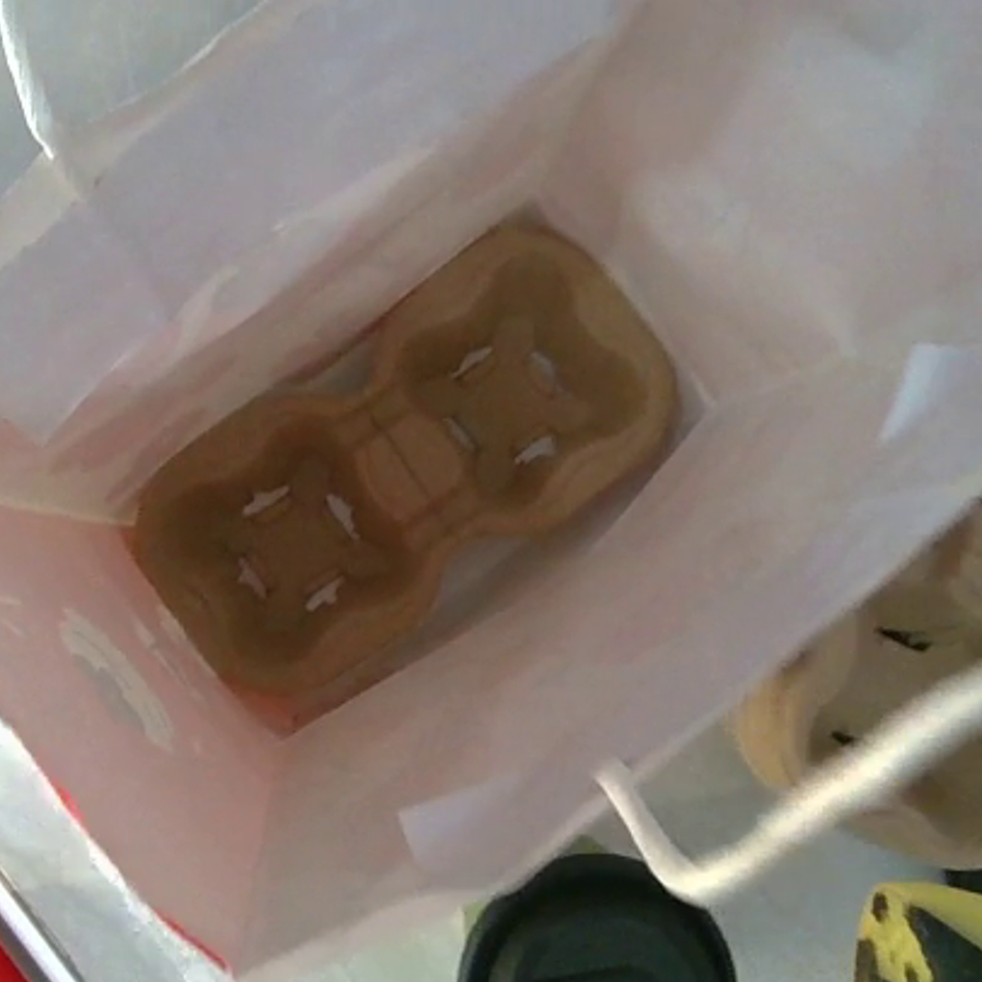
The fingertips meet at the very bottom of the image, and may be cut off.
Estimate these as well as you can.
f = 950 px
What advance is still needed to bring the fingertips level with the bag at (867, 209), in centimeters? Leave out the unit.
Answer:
18.1
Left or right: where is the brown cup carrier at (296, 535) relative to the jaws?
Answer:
left
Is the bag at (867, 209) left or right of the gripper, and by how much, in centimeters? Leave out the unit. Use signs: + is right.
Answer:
12.0
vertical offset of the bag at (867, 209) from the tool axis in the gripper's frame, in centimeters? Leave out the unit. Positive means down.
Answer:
-5.1
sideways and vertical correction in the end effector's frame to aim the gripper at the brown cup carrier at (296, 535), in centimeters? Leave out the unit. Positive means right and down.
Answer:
-3.3, 8.5
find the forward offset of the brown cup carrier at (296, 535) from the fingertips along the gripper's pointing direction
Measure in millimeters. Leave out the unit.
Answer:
290
